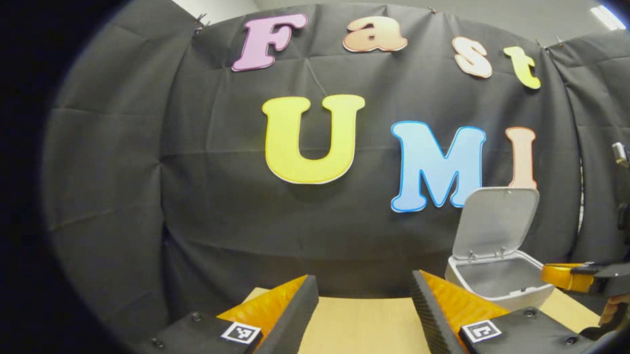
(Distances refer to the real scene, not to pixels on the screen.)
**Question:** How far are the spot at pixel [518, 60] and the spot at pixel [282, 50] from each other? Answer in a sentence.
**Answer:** As the crow flies, the spot at pixel [518, 60] to the spot at pixel [282, 50] is 1.054 m.

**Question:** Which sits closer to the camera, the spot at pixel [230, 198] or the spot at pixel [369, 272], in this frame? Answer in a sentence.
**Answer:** Of the spot at pixel [230, 198] and the spot at pixel [369, 272], the camera is closer to the spot at pixel [369, 272].

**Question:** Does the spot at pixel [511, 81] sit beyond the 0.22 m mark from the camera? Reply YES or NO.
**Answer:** YES

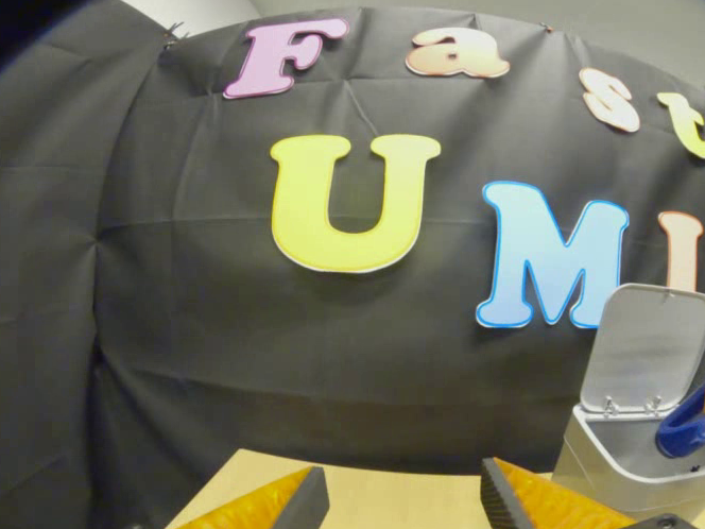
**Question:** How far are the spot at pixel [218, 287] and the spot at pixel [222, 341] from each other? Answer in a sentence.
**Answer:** As the crow flies, the spot at pixel [218, 287] to the spot at pixel [222, 341] is 0.126 m.

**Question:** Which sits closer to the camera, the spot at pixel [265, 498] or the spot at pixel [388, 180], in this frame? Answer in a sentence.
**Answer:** Of the spot at pixel [265, 498] and the spot at pixel [388, 180], the camera is closer to the spot at pixel [265, 498].

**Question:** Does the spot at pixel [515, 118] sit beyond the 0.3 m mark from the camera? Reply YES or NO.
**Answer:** YES

